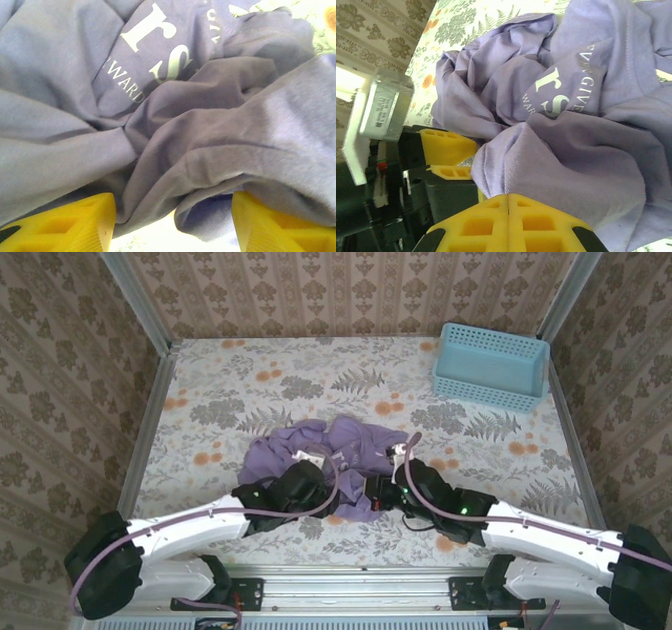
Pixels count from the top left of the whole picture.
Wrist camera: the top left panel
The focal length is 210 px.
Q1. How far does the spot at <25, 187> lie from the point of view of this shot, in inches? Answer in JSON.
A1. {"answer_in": 3.3}

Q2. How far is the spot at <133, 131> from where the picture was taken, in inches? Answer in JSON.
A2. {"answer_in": 5.2}

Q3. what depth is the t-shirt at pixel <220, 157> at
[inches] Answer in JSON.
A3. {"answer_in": 2.9}

